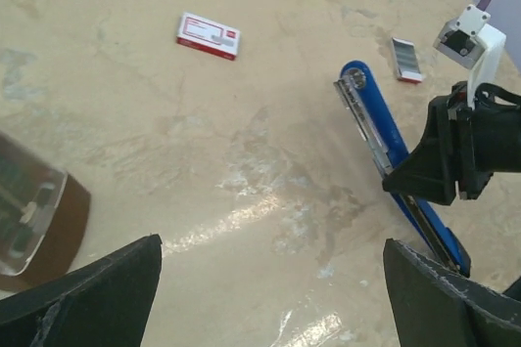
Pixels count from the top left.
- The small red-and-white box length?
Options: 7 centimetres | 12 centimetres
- 7 centimetres
